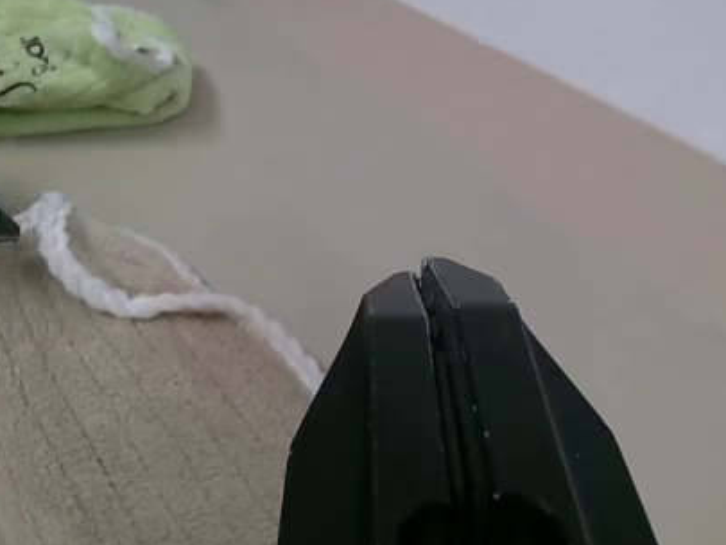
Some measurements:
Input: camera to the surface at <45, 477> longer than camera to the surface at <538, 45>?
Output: no
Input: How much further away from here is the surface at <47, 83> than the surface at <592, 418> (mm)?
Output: around 301 mm
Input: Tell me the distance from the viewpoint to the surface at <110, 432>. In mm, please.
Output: around 218 mm
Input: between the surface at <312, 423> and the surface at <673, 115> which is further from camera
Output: the surface at <673, 115>
